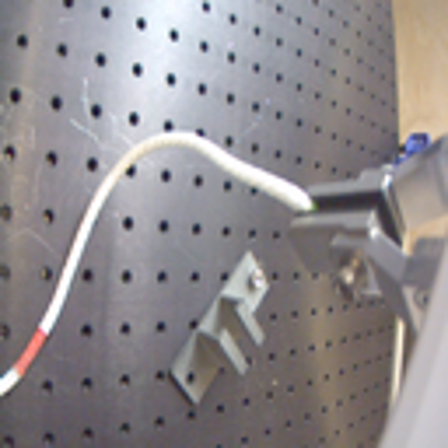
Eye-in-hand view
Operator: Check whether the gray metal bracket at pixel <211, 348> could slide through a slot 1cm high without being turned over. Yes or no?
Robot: No.
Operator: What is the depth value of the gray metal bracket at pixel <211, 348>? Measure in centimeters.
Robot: Approximately 24.5cm.
